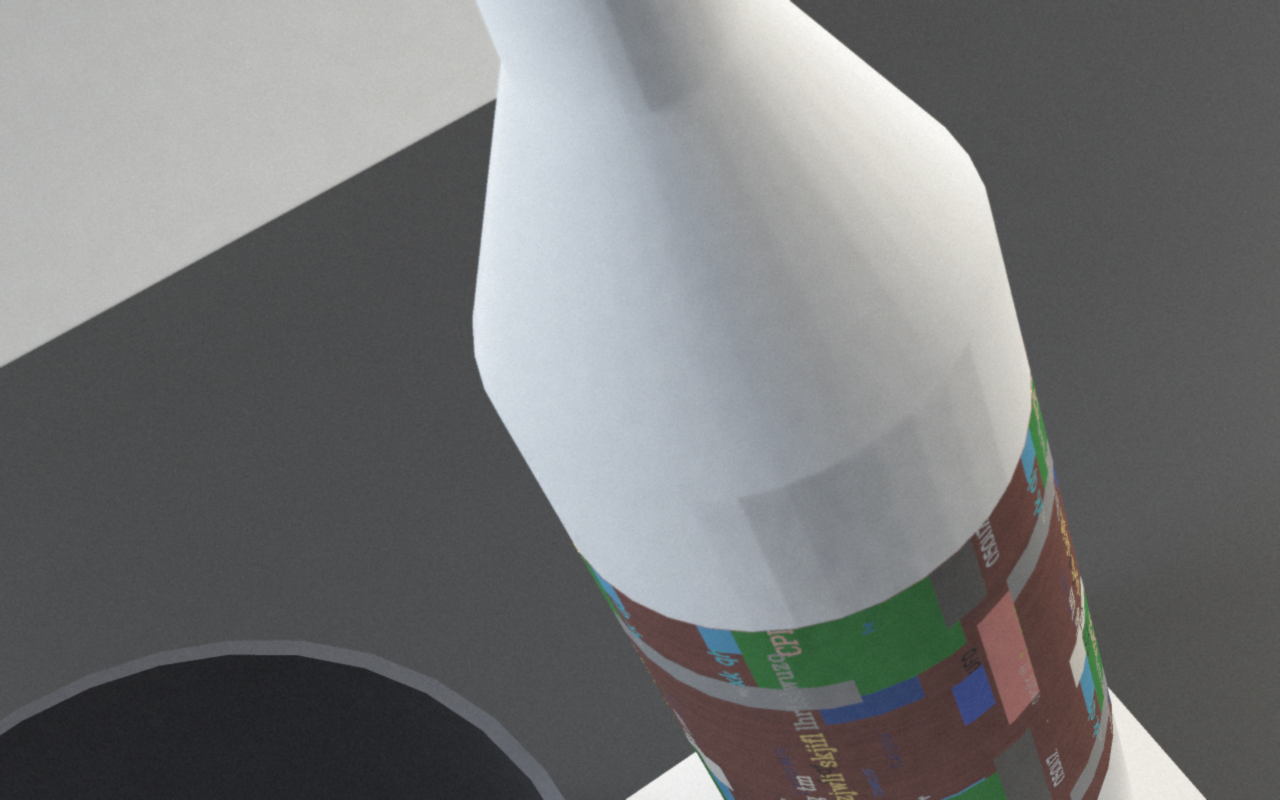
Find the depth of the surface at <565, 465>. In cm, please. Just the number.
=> 30.2
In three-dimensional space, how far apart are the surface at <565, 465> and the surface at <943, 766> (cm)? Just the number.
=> 9.8
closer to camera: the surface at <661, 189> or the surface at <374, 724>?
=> surface at <661, 189>
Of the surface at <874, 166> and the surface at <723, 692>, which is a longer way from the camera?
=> surface at <723, 692>
